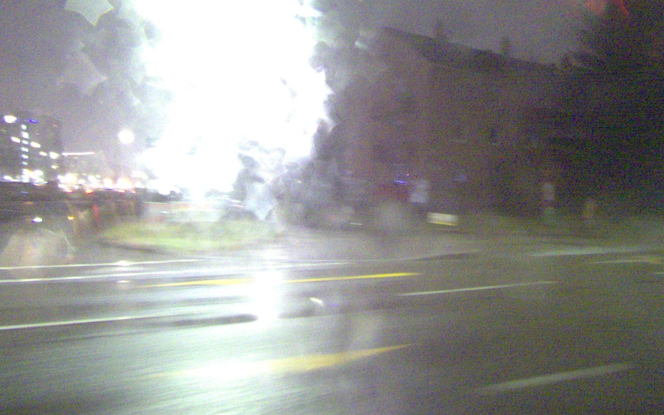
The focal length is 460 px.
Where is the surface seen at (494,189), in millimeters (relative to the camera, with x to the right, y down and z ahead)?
(11336, -1235, 33047)

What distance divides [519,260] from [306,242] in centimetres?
546

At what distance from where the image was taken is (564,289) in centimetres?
758

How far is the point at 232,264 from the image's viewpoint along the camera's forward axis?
9.49 metres

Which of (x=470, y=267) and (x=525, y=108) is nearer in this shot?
(x=470, y=267)

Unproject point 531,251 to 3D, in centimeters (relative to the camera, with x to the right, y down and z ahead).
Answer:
(515, 110, 1241)

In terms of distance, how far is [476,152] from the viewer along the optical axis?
104 ft

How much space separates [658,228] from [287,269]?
21.1m

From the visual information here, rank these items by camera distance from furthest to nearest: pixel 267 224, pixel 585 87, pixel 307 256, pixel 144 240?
1. pixel 585 87
2. pixel 267 224
3. pixel 144 240
4. pixel 307 256

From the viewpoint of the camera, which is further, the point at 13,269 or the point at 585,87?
the point at 585,87

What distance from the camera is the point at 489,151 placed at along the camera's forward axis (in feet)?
107

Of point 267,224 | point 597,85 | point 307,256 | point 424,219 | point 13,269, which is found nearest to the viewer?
point 13,269

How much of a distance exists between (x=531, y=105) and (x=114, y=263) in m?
31.7

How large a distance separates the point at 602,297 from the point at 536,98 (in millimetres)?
32057

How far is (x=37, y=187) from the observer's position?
59.2 m

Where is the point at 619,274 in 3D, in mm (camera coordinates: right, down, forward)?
(5479, 1216, 9293)

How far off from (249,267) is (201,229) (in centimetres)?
488

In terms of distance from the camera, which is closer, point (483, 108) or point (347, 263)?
point (347, 263)

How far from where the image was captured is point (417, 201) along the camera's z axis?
30.1m

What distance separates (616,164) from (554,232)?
1187cm

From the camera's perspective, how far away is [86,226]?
65.3ft

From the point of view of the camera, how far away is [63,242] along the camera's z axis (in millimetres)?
13408

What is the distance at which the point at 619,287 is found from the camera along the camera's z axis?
790cm
